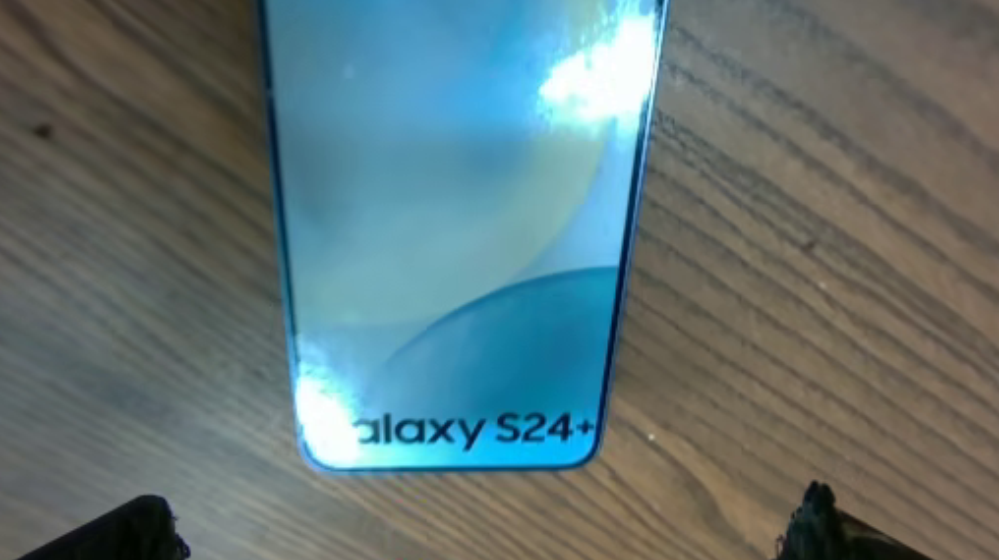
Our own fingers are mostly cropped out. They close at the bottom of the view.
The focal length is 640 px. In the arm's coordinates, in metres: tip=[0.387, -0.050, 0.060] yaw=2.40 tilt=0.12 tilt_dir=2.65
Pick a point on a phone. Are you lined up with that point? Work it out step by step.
Phone: at (461, 63)
Going straight down, the gripper lands at: (459, 352)
Offset right in the picture: about 0.001 m
Offset up in the picture: about 0.062 m
Picture right, in the arm's axes = (cos(yaw), sin(yaw)) = (cos(2.40), sin(2.40)) = (-0.737, 0.675)
Picture up, in the arm's axes = (-sin(yaw), cos(yaw)) = (-0.675, -0.737)
Move = offset right * picture right + offset up * picture up = 0.001 * (-0.737, 0.675) + 0.062 * (-0.675, -0.737) = (-0.043, -0.045) m
Goal = tip + move = (0.387, -0.050) + (-0.043, -0.045) = (0.344, -0.095) m
Length of the move = sqrt((-0.043)^2 + (-0.045)^2) = 0.062 m
Lined up (within 0.02 m)? 0.062 >= 0.02, so no
